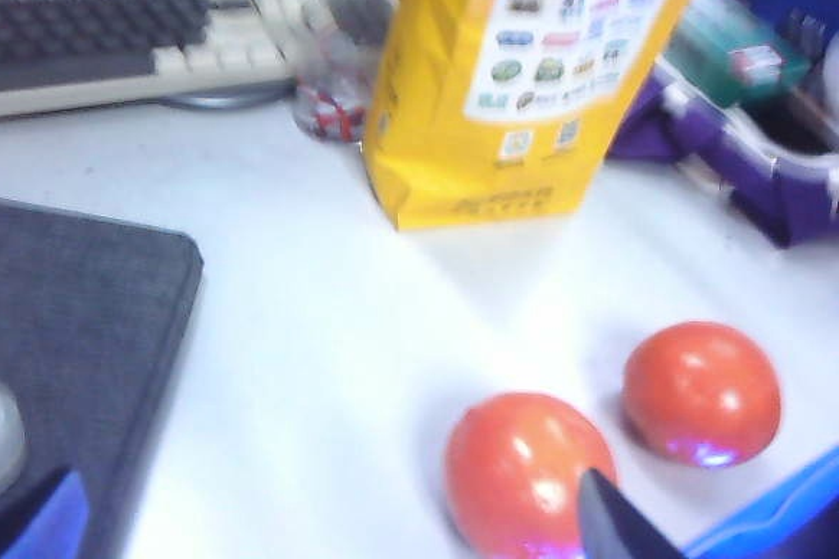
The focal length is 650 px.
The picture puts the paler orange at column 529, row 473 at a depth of 10.6 inches.
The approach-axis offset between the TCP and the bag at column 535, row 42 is 11.2 inches.
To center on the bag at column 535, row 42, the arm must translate right.
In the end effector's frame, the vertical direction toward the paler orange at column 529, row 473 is down.
